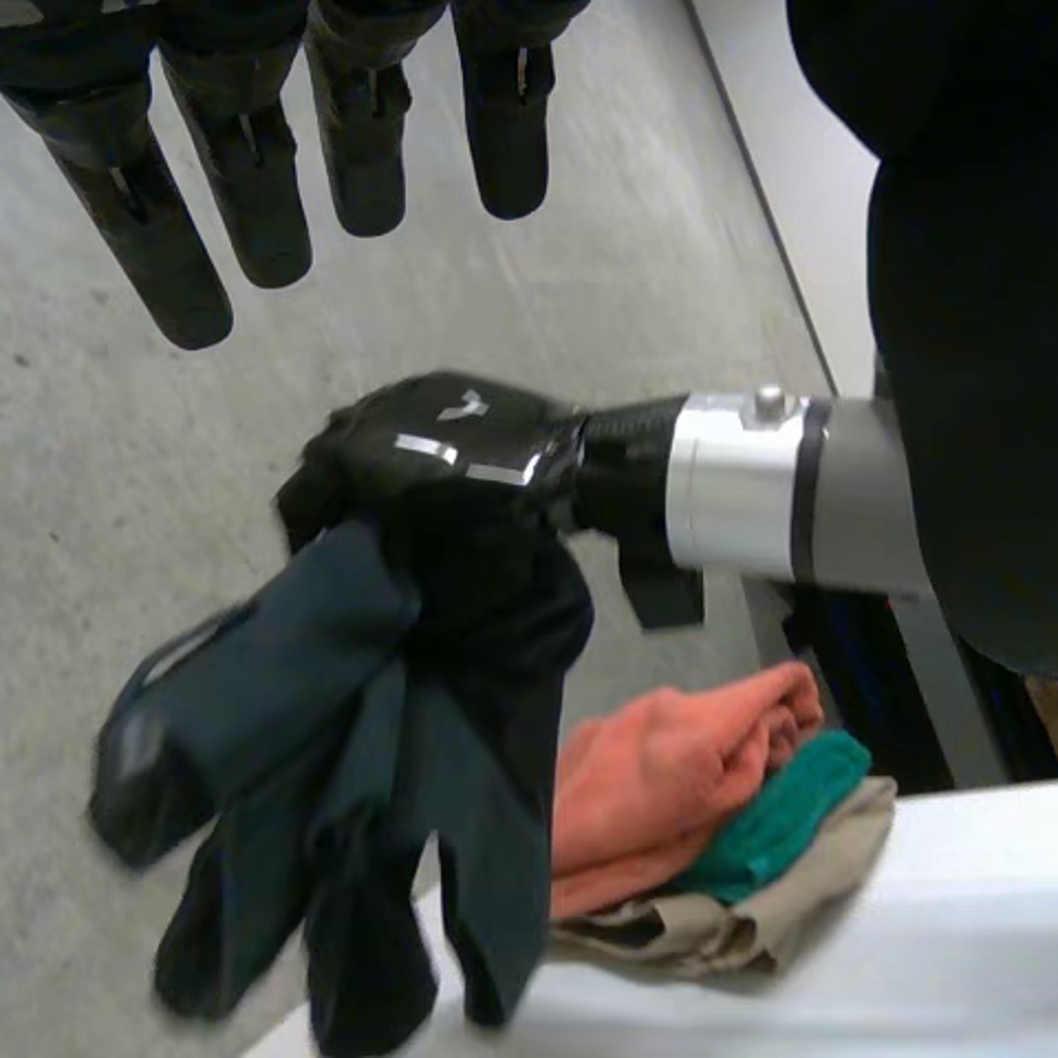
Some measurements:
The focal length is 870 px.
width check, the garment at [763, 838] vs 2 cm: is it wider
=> yes
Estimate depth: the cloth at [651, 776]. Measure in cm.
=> I'd estimate 58.1 cm.
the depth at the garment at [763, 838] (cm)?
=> Roughly 55.9 cm from the viewpoint.
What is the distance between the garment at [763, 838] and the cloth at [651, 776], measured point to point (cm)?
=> roughly 8.1 cm
